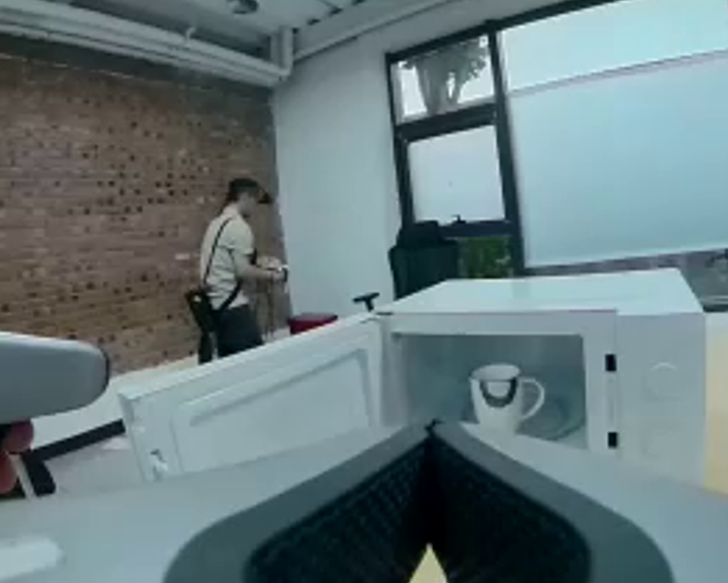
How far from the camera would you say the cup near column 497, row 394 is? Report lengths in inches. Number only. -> 22.5
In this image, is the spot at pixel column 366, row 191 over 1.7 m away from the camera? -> Yep.
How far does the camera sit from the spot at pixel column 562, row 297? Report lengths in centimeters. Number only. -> 54.0
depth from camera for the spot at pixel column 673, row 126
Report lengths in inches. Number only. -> 80.1
